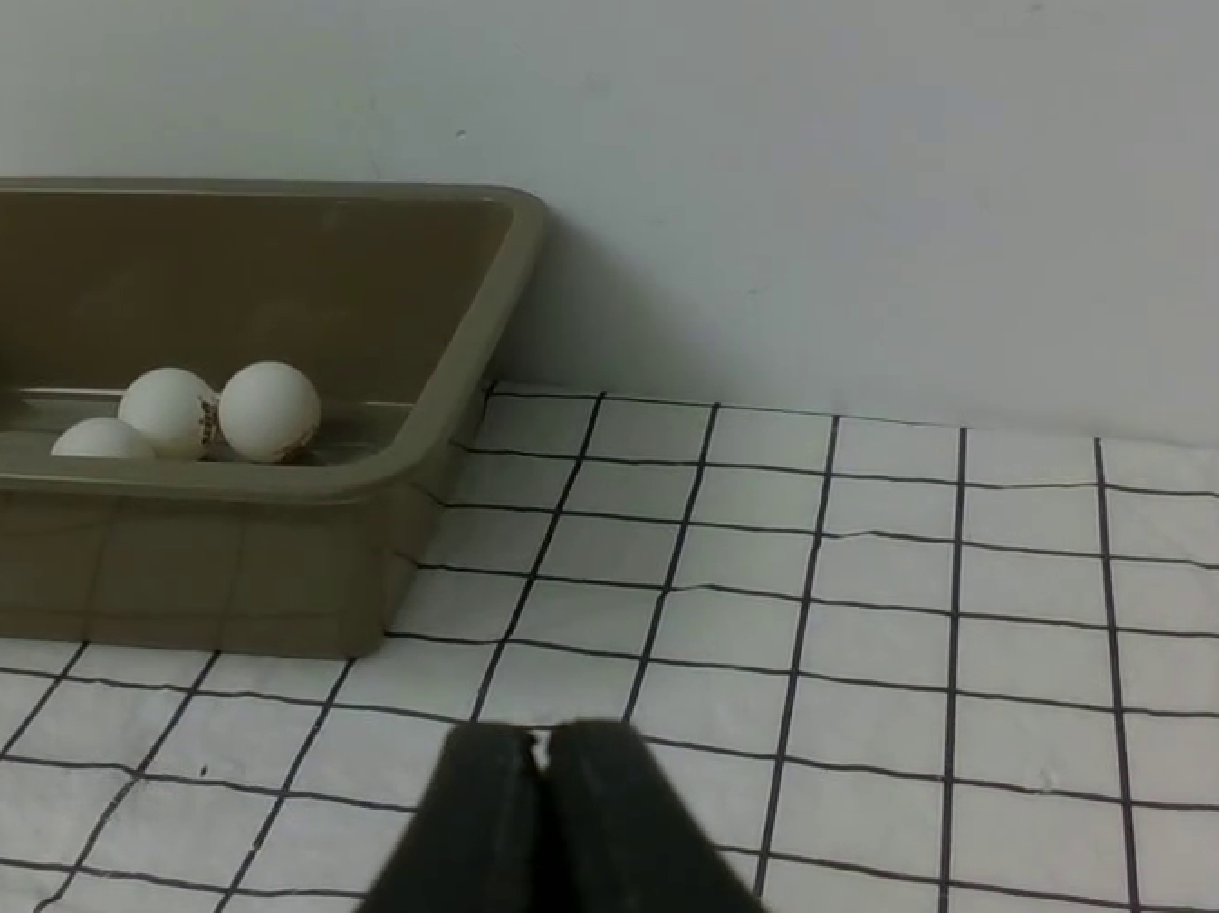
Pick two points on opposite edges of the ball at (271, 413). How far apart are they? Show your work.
Actual size ≈ 3.9 cm
Opposite edges: (218, 413), (319, 413)
Size in the image = 319 - 218 = 101 px
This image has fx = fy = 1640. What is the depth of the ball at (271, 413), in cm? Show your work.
Depth = focal length × actual size / size in the image = 1640 × 3.9 / 101 = 63.3 cm
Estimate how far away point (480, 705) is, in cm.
52.2
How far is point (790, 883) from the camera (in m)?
0.44
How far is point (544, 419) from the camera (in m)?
0.68
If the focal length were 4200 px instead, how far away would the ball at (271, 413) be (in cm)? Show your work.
Depth = focal length × actual size / size in the image = 4200 × 3.9 / 101 = 162.2 cm
